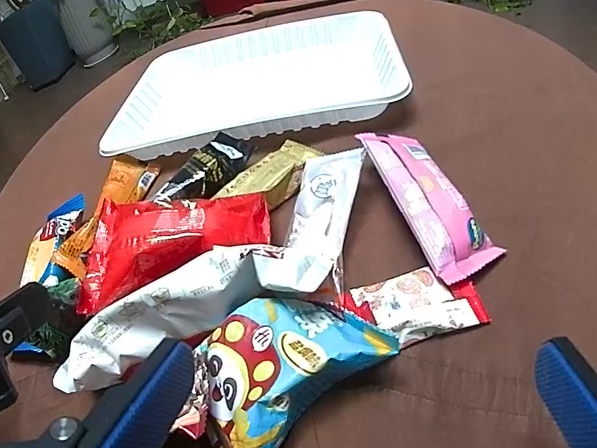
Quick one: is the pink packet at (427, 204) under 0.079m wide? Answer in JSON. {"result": true}
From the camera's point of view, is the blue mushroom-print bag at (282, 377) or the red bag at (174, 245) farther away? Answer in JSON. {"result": "red bag"}
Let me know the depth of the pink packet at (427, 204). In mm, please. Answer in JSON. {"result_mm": 234}
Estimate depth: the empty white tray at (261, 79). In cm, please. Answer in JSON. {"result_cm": 42.4}
